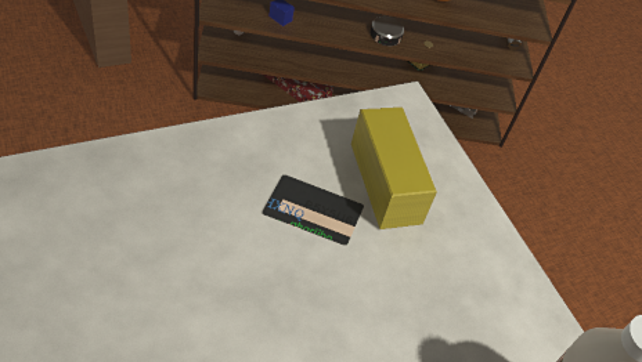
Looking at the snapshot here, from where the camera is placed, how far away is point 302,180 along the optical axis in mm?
729

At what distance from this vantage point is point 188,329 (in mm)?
612

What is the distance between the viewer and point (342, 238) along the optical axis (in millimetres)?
690

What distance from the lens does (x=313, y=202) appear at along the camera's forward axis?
0.712m

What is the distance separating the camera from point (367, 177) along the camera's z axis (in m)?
0.724

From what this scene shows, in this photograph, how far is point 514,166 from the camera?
207.6 cm

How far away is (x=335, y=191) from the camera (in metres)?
0.726

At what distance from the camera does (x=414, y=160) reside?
2.270 ft

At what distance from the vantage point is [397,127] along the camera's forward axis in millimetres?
716
